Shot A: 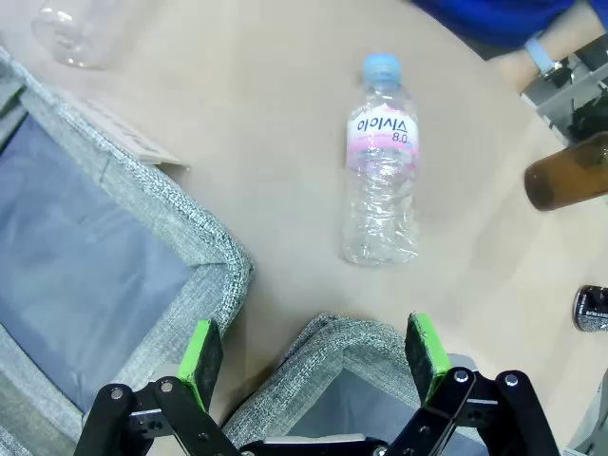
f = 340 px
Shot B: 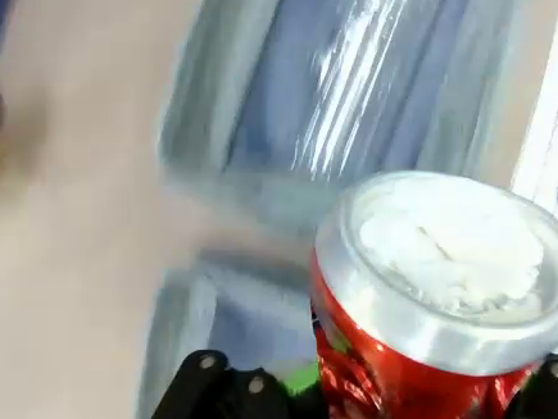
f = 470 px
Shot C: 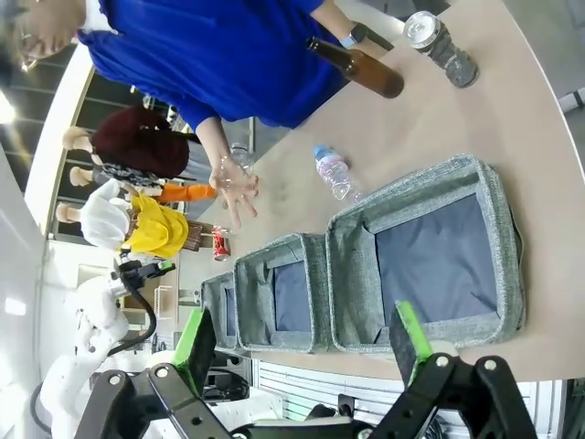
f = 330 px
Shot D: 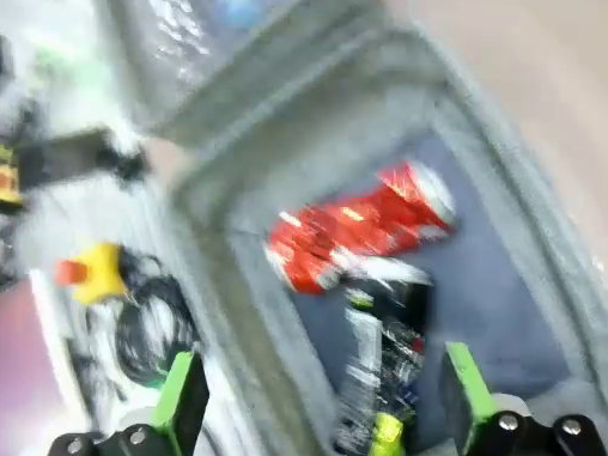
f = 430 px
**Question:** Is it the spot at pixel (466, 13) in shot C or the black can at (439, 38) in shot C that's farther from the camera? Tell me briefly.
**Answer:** The spot at pixel (466, 13) in shot C is more distant.

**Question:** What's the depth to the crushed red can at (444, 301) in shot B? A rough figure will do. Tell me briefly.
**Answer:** Approximately 0.09 m.

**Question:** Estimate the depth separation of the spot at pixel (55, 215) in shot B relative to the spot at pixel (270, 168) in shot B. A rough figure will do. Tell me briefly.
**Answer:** 0.08 m.

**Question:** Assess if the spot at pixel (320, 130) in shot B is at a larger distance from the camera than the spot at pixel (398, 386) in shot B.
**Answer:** Yes

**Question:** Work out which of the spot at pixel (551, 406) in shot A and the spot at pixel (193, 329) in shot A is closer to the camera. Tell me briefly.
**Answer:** Closer: the spot at pixel (193, 329) in shot A

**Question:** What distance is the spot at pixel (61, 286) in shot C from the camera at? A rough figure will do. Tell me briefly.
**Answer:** Looks like 4.58 m.

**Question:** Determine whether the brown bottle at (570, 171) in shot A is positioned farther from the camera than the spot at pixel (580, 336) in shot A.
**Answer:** No

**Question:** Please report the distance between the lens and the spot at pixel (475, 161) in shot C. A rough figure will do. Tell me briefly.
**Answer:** Looks like 0.34 m.

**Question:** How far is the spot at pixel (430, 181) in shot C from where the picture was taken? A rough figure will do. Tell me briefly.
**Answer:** The depth is 0.41 m.

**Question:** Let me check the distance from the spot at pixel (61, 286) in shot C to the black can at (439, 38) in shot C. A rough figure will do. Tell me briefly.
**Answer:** Roughly 6.04 m.

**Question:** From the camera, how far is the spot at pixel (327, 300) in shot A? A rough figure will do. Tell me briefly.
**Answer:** Close to 0.26 m.

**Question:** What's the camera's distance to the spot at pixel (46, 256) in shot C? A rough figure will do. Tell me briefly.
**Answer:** Around 4.55 m.

